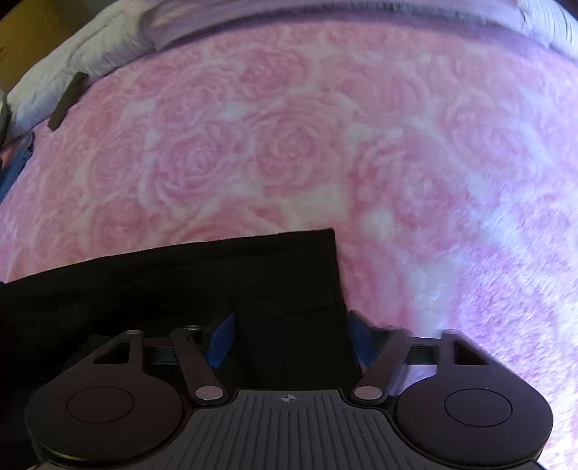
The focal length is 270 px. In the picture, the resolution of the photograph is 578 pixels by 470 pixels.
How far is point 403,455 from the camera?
0.037 m

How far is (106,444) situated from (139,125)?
0.415 metres

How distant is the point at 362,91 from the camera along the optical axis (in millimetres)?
280

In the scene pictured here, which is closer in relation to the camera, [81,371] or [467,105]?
[81,371]

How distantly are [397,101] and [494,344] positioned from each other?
0.927 ft

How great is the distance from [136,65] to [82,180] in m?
0.309

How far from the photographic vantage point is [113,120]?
0.352 m

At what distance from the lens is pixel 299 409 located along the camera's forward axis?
54mm

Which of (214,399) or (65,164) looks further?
(65,164)

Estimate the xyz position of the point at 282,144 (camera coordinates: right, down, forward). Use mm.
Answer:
(-10, -113, 272)

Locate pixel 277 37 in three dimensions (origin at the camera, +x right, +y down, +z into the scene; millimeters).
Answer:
(-23, -350, 343)

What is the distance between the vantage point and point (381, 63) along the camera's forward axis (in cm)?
29.2

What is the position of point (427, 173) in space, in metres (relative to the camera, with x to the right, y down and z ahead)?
(0.138, -0.078, 0.241)

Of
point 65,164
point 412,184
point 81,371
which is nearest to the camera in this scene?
point 81,371

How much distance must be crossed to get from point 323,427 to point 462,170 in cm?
28.6

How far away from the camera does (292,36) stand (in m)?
0.339

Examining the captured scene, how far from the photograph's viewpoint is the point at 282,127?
27.8cm

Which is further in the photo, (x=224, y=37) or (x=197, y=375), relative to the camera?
(x=224, y=37)

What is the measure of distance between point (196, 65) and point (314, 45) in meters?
0.194

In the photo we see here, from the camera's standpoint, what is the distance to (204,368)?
6.8 cm

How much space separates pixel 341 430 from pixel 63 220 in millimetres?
446

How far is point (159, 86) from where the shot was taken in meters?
0.353

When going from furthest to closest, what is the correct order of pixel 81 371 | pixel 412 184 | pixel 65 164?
1. pixel 65 164
2. pixel 412 184
3. pixel 81 371
